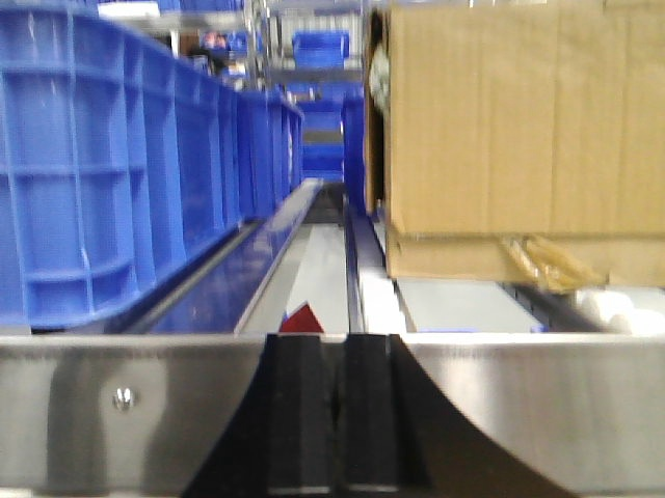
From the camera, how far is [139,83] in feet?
0.98

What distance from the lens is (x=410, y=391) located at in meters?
0.09

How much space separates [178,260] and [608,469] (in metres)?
0.29

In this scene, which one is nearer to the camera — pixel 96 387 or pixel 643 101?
pixel 96 387

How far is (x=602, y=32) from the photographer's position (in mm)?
311

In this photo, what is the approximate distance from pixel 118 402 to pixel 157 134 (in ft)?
0.59

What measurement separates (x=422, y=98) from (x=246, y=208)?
36.4cm

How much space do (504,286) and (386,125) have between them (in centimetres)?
15.2

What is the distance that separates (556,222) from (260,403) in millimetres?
292

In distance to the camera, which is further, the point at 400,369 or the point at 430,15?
the point at 430,15

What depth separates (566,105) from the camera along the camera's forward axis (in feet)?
1.05

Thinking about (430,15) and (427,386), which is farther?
(430,15)

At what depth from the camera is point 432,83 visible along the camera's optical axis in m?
0.33

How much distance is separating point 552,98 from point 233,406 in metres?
0.26

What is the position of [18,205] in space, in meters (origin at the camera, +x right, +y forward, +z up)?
(-0.148, 0.243, 0.013)

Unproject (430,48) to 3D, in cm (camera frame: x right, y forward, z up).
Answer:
(6.3, 32.6, 11.8)

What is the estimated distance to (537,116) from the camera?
32.3 centimetres

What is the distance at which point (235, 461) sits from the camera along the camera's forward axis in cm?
7.5

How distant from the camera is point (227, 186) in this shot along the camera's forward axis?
21.75 inches

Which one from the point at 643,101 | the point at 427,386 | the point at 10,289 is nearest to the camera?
the point at 427,386

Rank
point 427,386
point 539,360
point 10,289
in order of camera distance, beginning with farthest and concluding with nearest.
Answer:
1. point 10,289
2. point 539,360
3. point 427,386

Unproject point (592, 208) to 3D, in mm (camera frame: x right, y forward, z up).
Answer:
(165, 327, 17)

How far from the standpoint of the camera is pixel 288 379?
9.7 cm
